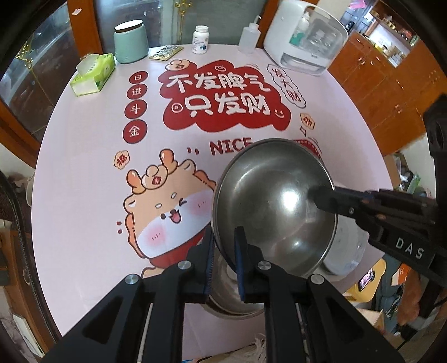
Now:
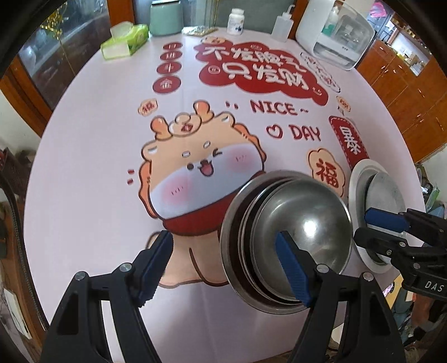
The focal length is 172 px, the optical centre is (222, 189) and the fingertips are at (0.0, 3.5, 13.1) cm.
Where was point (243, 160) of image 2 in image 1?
[204, 206]
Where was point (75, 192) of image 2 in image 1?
[77, 241]
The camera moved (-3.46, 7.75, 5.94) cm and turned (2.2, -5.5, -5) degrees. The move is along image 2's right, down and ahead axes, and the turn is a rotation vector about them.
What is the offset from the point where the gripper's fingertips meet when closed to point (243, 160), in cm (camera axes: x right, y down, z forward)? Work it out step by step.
Same point in image 1: (204, 206)
Lens distortion: small
Without the rotation = (204, 206) rotated by (-2.2, 5.5, 5) degrees = (219, 212)
Parallax in y = 212 - 160 = 52 px
Pixels from centre = 212 - 189 = 23 px
Depth = (focal length * move down - pixels from centre * move ahead) / parallax = (172 * 7.75 - 23 * 5.94) / 52 = (1333 - 136.62) / 52 = 1196.38 / 52 = 23.0 cm
Right of the camera = (x - centre x) * depth / focal length = (243 - 222) * 23.0 / 172 = 2.8 cm
Down from the camera = (y - centre y) * depth / focal length = (160 - 189) * 23.0 / 172 = -3.9 cm
Offset = (right, down, depth) - fingertips = (2.8, -3.9, 23.0) - (0.0, 3.5, 13.1) = (2.8, -7.4, 9.9) cm
Between the fingers? no
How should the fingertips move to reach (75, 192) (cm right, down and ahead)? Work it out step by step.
Same point in image 1: (77, 241)
Lens distortion: too large to triangulate
Depth ~ 18.8 cm
Right of the camera ~ -22.0 cm
Down from the camera ~ 0.5 cm
Offset = (right, down, depth) - fingertips = (-22.0, 0.5, 18.8) - (0.0, 3.5, 13.1) = (-22.0, -3.0, 5.7) cm
Between the fingers? no
